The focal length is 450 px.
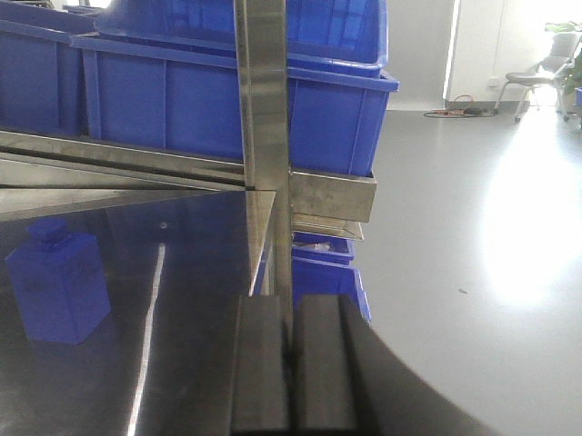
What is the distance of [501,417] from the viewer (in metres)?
1.118

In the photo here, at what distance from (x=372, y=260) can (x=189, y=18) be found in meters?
1.285

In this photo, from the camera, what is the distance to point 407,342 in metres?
1.385

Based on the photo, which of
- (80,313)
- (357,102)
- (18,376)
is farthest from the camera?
(357,102)

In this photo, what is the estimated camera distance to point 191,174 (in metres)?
0.677

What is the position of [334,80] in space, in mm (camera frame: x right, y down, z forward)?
(60, -168, 615)

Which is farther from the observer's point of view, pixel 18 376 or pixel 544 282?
pixel 544 282

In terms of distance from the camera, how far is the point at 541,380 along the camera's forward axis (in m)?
1.230

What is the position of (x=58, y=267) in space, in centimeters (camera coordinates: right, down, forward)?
(-15.6, 4.4, 30.5)

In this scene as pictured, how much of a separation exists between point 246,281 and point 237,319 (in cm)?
30.7

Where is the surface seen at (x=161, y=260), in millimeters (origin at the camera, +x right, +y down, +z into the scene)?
(-128, 58, 447)

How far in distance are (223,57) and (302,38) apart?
35.5 centimetres

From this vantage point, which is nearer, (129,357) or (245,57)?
(129,357)

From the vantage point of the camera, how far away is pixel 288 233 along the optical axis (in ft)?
2.107

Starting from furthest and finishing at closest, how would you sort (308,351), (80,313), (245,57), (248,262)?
(245,57)
(248,262)
(80,313)
(308,351)

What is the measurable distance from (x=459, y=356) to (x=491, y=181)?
65.50 inches

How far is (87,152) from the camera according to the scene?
0.672 meters

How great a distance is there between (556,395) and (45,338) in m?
1.288

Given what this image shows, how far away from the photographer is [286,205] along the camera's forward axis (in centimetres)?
62.7

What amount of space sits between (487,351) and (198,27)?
1195 millimetres

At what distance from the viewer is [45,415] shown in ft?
0.882

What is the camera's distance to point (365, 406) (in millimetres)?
76
